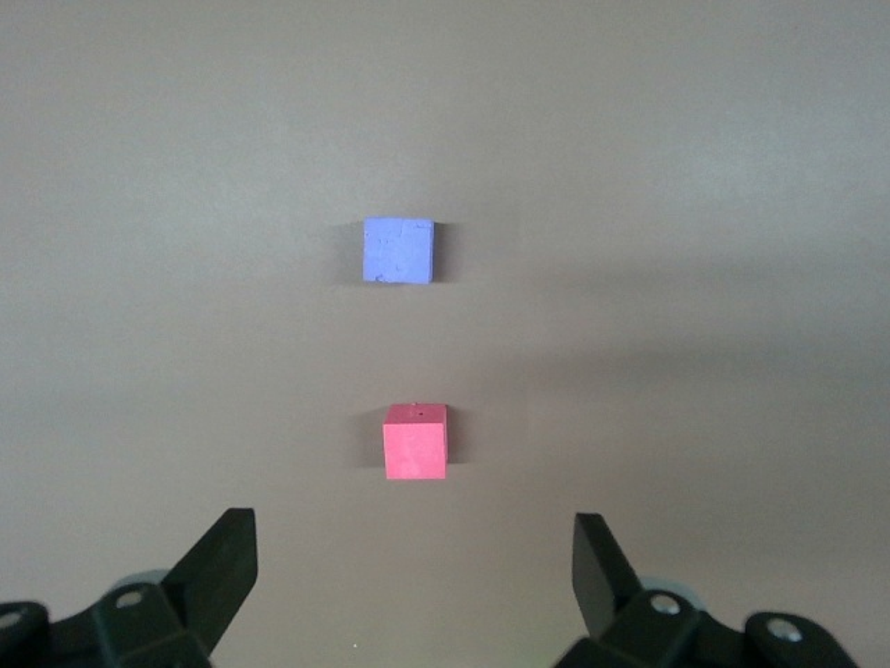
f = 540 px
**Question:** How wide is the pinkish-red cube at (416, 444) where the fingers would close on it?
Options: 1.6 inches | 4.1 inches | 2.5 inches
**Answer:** 2.5 inches

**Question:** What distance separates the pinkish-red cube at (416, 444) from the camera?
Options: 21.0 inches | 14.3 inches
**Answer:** 21.0 inches

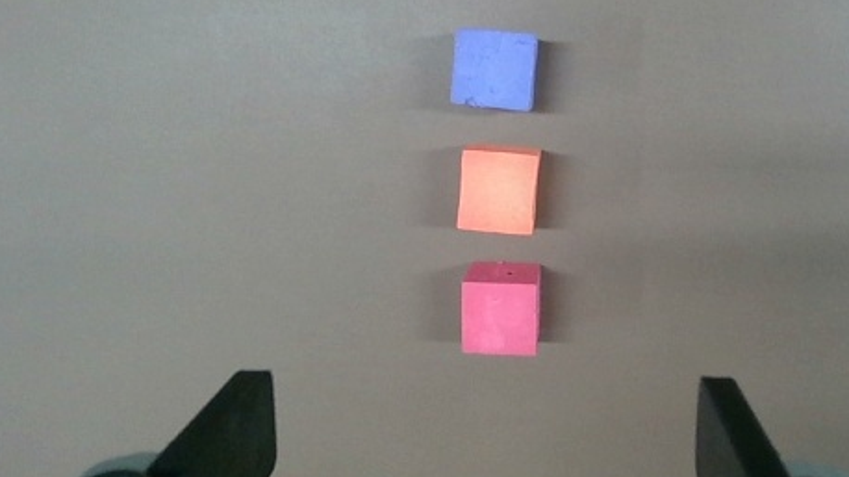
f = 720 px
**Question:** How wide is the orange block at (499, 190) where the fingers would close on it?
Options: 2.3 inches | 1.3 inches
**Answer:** 2.3 inches

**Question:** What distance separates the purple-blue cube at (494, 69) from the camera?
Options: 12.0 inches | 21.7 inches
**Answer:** 21.7 inches

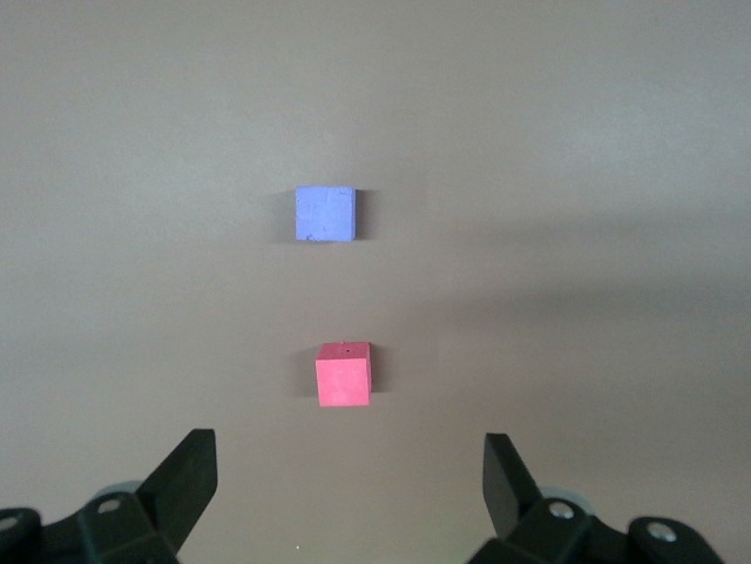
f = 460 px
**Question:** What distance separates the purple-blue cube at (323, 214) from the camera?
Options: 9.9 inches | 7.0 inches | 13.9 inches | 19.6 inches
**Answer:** 19.6 inches

